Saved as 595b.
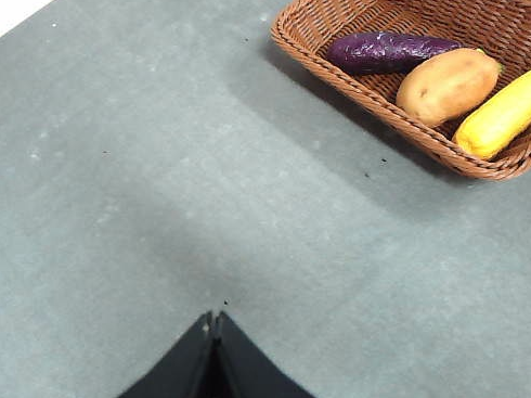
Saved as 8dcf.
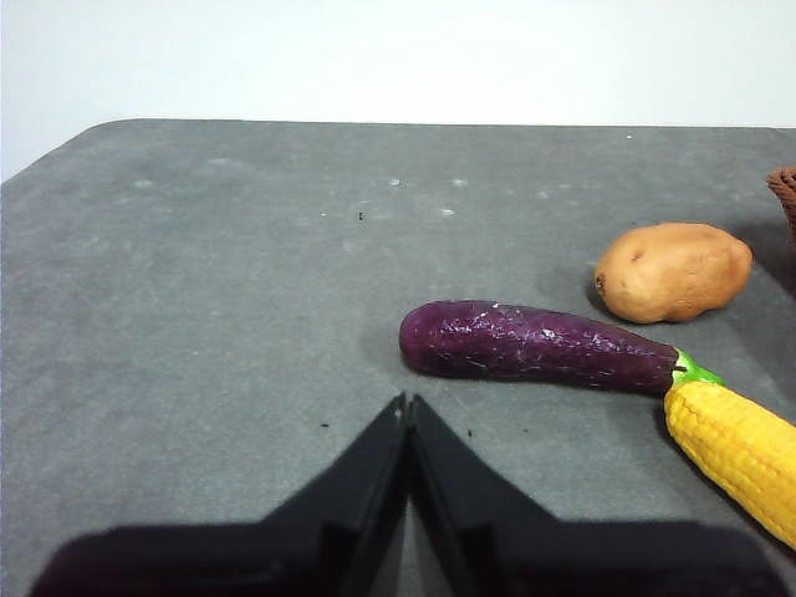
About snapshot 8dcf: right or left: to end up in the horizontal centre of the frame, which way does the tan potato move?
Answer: Left
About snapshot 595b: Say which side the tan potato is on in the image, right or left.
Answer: Right
